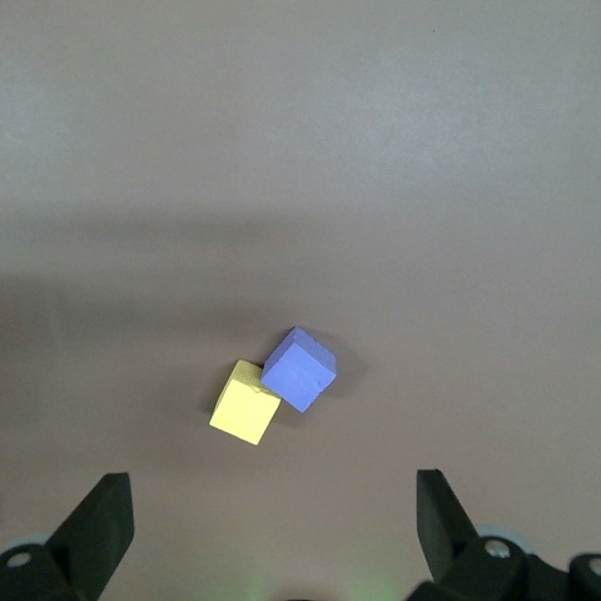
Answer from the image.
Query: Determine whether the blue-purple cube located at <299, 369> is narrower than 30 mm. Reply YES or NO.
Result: NO
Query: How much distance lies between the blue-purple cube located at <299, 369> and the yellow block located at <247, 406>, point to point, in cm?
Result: 7.2 cm
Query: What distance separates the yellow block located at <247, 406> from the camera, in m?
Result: 0.527 m
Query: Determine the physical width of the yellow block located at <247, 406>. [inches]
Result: 2.4 in
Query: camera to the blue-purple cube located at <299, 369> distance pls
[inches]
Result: 20.2 in
